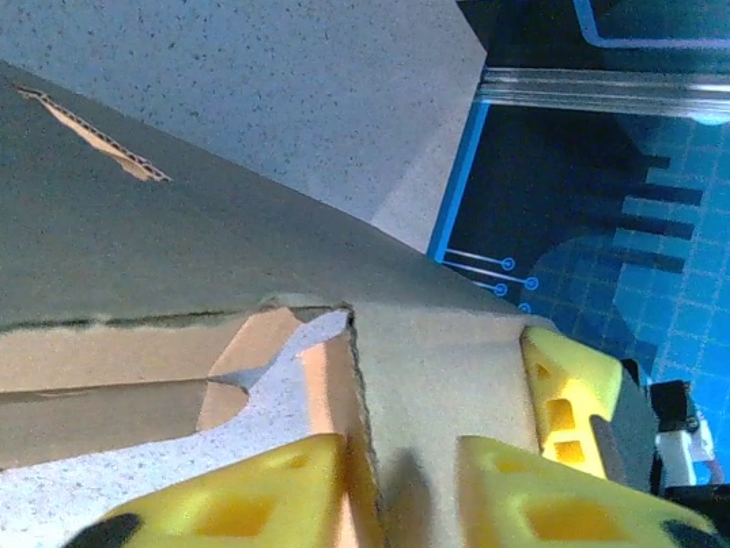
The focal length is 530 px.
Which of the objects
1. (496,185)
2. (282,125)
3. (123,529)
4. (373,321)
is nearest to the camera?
(123,529)

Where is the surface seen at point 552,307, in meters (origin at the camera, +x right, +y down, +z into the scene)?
(0.244, 0.044, 0.675)

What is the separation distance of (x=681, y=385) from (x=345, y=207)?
37.0cm

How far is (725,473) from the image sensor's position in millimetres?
543

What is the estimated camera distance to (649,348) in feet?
1.989

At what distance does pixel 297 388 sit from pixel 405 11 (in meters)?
0.412

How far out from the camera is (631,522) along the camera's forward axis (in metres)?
0.061

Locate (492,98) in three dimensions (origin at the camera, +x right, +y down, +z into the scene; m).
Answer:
(0.189, -0.258, 0.767)

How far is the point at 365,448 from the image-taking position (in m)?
0.087

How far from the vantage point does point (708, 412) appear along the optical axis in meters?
0.562

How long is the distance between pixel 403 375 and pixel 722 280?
2.050 feet

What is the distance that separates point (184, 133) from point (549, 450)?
0.322 m

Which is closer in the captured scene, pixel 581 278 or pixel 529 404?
pixel 529 404

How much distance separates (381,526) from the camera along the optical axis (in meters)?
0.083

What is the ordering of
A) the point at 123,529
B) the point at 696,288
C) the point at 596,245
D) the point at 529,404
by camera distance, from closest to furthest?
the point at 123,529
the point at 529,404
the point at 696,288
the point at 596,245

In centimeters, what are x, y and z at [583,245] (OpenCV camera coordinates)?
(28.4, -3.7, 67.0)

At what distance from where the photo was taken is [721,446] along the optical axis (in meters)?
0.551

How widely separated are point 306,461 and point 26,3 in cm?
32.2

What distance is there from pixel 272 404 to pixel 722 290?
1.682 feet

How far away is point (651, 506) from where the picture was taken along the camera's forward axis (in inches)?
2.52

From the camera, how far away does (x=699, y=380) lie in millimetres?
573

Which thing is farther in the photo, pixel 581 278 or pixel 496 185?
pixel 496 185

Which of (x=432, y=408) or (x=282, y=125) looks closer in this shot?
(x=432, y=408)
